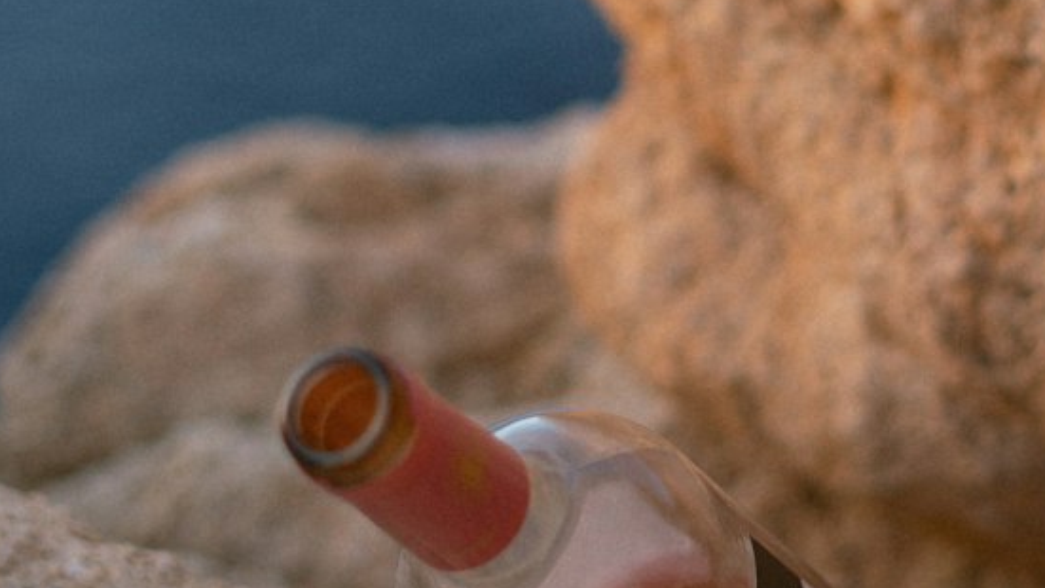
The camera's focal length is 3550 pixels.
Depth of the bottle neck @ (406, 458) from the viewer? About 0.90 m from the camera.
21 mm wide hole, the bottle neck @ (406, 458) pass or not no
